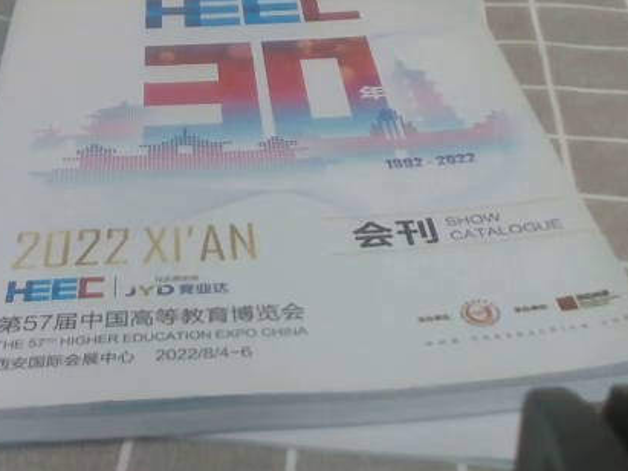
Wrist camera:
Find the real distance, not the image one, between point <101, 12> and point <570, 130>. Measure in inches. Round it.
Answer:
~8 inches
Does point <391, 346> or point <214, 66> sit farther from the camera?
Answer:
point <214, 66>
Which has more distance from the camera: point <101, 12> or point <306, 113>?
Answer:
point <101, 12>
